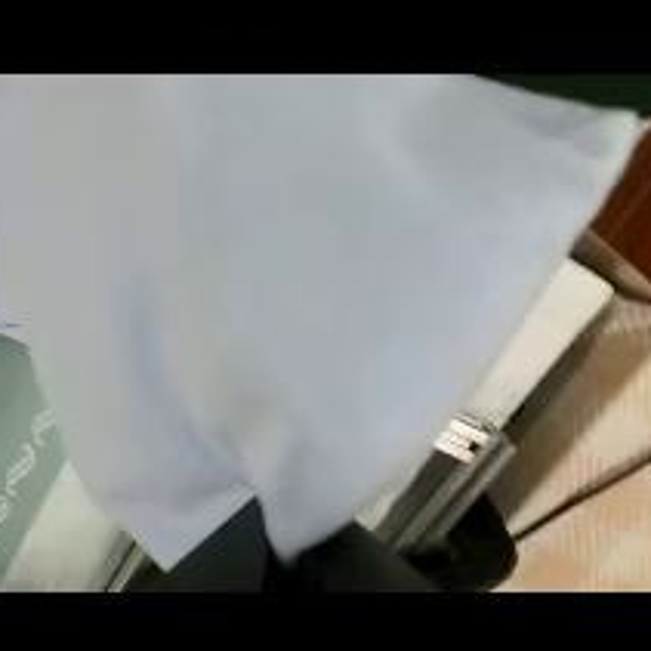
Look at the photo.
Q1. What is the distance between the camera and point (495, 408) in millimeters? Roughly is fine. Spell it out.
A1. Four hundred forty-one millimetres.

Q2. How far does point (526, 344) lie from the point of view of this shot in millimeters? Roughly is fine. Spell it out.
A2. Four hundred twenty-eight millimetres.

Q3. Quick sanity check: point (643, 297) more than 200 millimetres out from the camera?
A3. Yes.

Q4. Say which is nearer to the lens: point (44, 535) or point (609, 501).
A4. Point (44, 535).

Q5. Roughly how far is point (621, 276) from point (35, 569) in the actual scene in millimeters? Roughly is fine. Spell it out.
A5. Three hundred ninety-four millimetres.

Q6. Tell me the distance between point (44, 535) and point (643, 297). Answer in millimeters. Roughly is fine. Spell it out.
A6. Three hundred eighty-seven millimetres.

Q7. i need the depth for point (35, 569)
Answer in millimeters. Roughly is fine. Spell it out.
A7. Four hundred nineteen millimetres.

